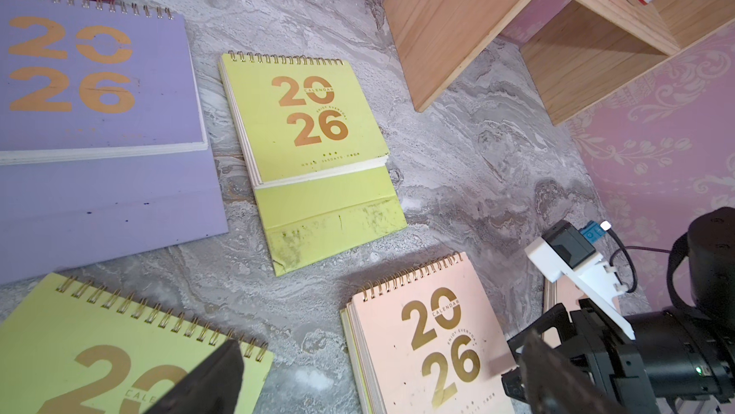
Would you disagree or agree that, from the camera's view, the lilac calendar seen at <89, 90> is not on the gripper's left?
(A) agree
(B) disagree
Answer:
B
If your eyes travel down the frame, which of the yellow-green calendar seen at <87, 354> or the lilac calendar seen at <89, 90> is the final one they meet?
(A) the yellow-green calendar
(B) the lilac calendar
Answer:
A
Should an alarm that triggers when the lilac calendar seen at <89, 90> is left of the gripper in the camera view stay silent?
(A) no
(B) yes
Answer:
A
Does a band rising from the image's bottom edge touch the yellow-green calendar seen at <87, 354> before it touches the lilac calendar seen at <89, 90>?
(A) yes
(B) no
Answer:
A
